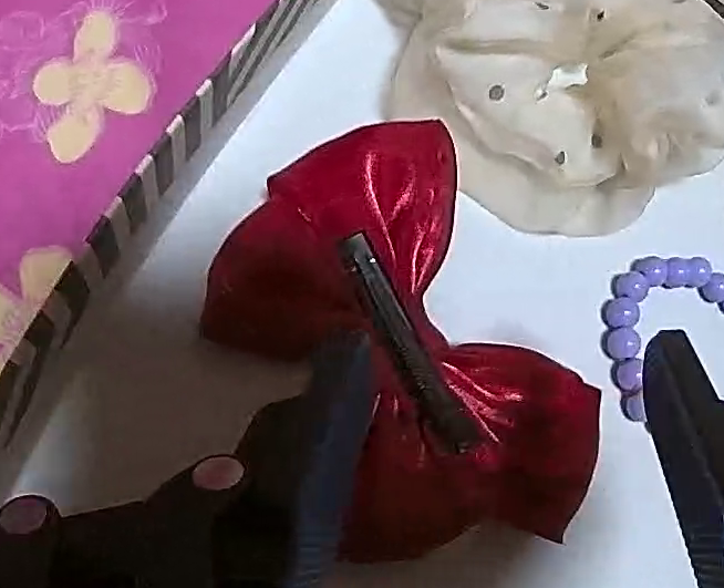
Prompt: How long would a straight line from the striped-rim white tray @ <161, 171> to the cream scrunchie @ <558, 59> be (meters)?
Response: They're about 0.111m apart.

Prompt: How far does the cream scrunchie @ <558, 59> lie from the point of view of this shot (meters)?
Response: The depth is 0.175m.

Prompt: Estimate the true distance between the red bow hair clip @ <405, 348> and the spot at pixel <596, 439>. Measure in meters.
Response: About 0.055m, straight-line.

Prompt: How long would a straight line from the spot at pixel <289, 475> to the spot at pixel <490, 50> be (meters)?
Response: My estimate is 0.133m.

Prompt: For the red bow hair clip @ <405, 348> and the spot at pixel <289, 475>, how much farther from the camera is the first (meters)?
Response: That's about 0.064m.

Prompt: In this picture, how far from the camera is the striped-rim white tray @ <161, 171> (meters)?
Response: 0.140m.

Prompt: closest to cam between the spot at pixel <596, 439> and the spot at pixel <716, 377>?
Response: That would be the spot at pixel <596, 439>.

